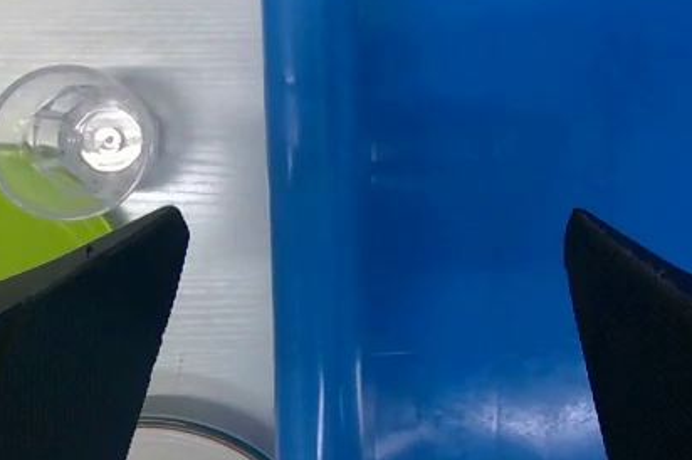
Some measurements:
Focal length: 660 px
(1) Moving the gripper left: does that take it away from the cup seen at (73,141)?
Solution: No
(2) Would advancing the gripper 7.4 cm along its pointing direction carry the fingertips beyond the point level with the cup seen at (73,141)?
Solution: No
